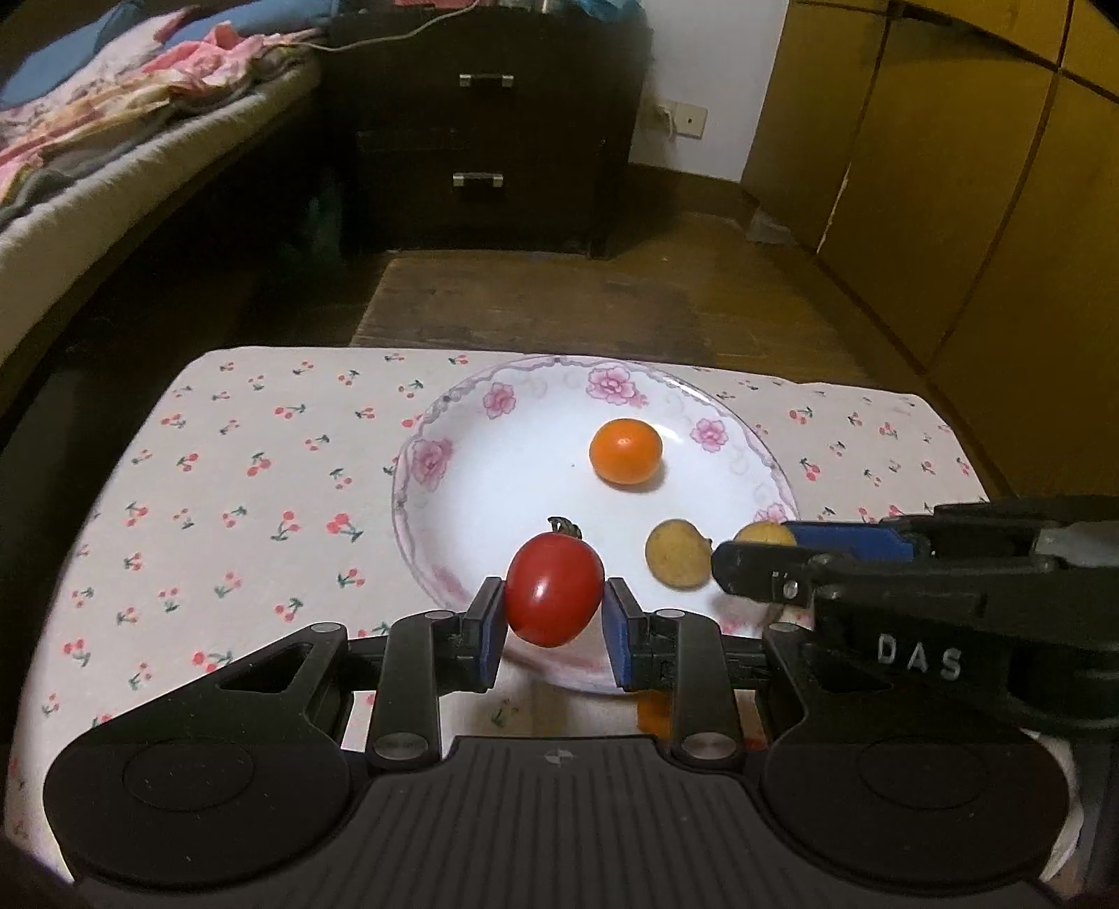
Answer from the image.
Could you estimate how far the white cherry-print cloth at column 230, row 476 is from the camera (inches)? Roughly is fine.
9 inches or so.
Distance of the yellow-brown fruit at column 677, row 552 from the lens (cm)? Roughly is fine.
It's 21 centimetres away.
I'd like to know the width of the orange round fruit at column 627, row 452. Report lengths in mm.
Best guess: 36 millimetres.
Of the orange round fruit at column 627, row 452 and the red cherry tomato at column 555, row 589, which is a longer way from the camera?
The more distant is the orange round fruit.
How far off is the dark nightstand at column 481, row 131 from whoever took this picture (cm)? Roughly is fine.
78 centimetres.
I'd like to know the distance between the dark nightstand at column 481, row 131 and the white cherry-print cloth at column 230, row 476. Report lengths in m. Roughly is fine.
Approximately 0.81 metres.
